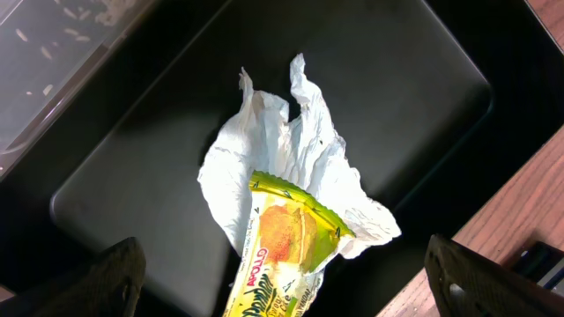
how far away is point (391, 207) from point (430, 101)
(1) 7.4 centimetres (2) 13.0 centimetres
1
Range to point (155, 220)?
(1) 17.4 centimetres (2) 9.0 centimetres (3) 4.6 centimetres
1
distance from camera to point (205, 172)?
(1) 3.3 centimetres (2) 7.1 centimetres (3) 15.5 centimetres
3
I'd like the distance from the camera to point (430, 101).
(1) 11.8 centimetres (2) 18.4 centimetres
2
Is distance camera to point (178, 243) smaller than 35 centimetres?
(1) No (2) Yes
2
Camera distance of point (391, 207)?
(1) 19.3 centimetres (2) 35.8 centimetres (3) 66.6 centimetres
1
